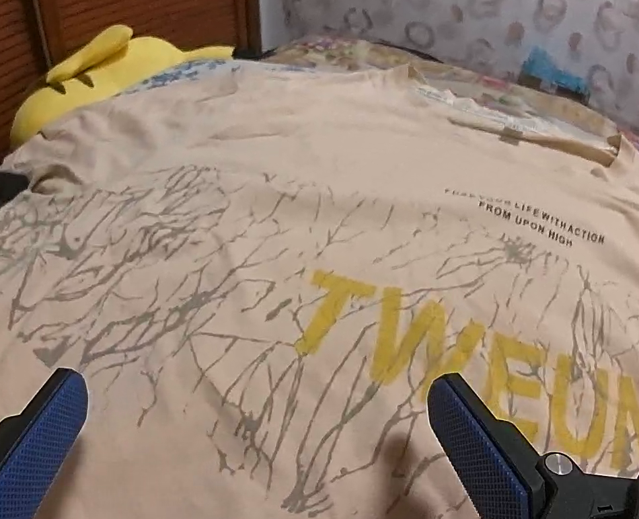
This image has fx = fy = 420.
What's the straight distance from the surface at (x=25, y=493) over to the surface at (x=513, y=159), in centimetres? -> Close to 31.3 centimetres.
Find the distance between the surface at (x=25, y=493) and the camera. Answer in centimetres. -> About 6.2 centimetres.
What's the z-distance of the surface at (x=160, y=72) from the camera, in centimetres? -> Around 38.3 centimetres.
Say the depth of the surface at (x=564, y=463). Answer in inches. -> The depth is 2.7 inches.
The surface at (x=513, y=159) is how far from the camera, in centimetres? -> It's 26.8 centimetres away.
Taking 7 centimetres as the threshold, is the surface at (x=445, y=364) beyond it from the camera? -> yes
